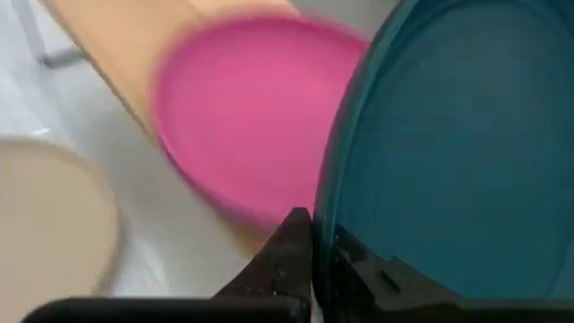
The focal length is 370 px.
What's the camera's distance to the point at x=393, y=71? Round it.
12 cm.
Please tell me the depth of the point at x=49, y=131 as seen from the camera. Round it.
38 cm.
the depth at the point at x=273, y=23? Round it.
29 cm.
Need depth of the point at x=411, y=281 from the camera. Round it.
6 cm.
